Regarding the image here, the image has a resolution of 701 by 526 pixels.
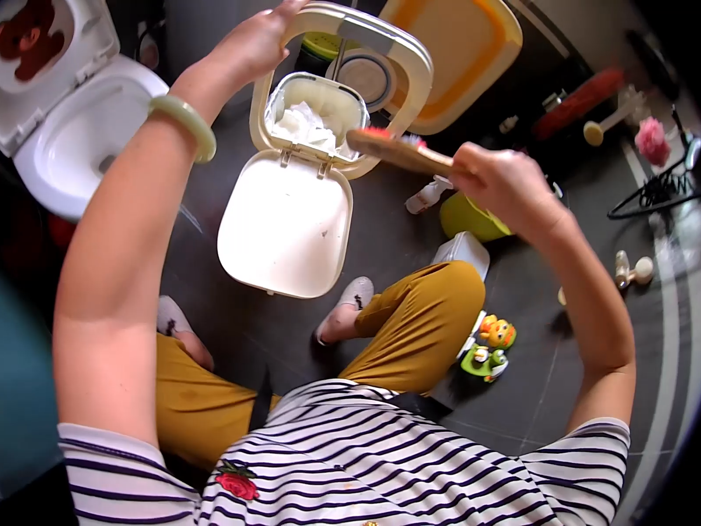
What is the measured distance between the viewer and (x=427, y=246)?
3.492 feet

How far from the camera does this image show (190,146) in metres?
0.15

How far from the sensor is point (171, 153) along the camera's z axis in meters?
0.14

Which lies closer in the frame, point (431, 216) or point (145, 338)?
point (145, 338)

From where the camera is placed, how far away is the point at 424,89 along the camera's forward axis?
0.903ft

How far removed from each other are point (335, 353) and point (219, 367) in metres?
0.34

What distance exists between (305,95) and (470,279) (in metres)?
0.60

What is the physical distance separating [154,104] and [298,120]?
514mm

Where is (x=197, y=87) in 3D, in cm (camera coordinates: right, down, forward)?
(-11.3, -13.7, 14.9)

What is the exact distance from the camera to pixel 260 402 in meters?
0.39

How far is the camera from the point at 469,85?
0.82 meters

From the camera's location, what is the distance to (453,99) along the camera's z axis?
894 millimetres

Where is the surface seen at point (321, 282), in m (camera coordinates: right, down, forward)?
(-0.041, 0.028, 0.381)

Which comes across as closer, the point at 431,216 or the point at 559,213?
the point at 559,213

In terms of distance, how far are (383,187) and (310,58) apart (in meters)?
0.66

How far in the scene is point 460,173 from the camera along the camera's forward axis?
276mm

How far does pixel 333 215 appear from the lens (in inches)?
16.59

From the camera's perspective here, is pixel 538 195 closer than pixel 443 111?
Yes

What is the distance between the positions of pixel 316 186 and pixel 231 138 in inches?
20.28

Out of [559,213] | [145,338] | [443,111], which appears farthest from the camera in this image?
[443,111]

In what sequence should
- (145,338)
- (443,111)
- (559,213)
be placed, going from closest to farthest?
(145,338)
(559,213)
(443,111)

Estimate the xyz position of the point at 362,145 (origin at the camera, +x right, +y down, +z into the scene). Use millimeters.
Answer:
(19, -156, 336)

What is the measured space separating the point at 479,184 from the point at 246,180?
31.6 cm
